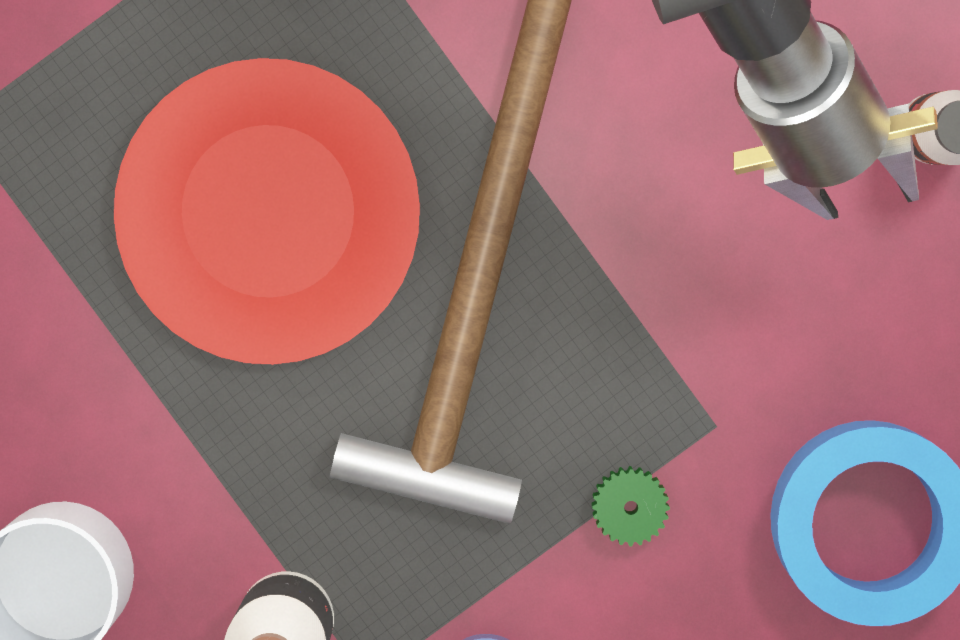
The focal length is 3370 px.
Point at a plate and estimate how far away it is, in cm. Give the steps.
Pixel: (266, 211)
Edge pixels: (198, 75), (334, 347)
Span in pixels = sqrt((334 - 198)**2 + (347 - 75)**2) = 304 px
Physical span ~ 17.8 cm
Depth = focal length * physical span / span in pixels = 3370 * 17.8 / 304 = 197.3 cm
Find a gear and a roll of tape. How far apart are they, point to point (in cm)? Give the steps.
Gear: at (636, 519), depth ~ 197.8 cm
Roll of tape: at (804, 495), depth ~ 195.0 cm
Offset in the image plane ~ 9.7 cm
Depth offset = 197.8 - 195.0 = 2.8 cm
Straight-line distance = sqrt(offset in the image plane**2 + depth offset**2) = sqrt(9.7**2 + 2.8**2) = 10.1 cm
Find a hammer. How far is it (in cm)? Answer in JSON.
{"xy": [471, 303], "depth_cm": 196.7}
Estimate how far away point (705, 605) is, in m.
2.002
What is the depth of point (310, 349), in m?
1.979
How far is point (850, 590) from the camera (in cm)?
195.3
